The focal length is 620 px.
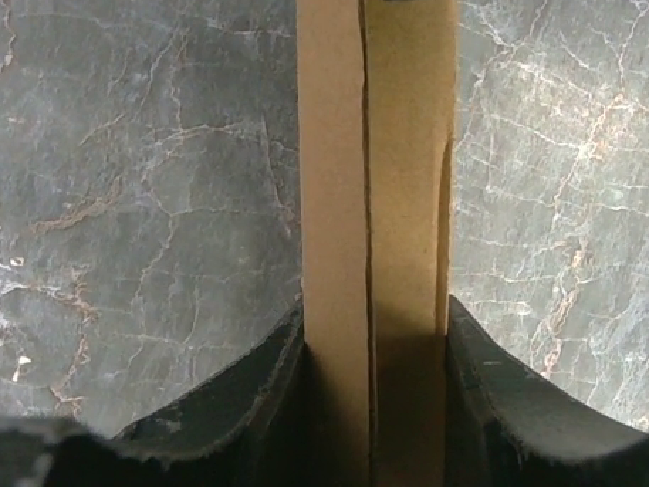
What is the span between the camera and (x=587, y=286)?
0.20 metres

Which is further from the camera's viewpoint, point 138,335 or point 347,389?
point 138,335

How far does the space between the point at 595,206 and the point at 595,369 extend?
0.06 meters

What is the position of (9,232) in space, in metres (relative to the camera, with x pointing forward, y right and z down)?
(0.191, -0.093, -0.004)

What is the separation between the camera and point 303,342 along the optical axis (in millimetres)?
112

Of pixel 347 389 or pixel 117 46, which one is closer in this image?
pixel 347 389

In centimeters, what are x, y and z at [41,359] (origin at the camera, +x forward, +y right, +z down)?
(19.9, -8.7, 3.6)

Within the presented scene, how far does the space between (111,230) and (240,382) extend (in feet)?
0.37

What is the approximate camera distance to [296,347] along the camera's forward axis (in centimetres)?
11.0

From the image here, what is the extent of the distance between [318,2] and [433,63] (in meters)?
0.02

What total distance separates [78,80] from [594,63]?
15.3 centimetres

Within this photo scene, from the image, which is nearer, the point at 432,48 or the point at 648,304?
the point at 432,48

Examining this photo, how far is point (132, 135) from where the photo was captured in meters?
0.18

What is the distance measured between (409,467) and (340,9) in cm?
8.2

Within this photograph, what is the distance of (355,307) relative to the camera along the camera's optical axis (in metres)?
0.10

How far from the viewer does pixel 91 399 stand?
7.97 inches

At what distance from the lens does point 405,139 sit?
0.10 metres

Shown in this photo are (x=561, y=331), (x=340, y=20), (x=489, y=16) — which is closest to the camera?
(x=340, y=20)

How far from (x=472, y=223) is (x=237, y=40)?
0.09 m

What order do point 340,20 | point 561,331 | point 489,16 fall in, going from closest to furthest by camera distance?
point 340,20
point 489,16
point 561,331

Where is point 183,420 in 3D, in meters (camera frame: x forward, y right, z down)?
(0.079, -0.017, 0.022)

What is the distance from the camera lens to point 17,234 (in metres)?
0.19

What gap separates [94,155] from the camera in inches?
7.33
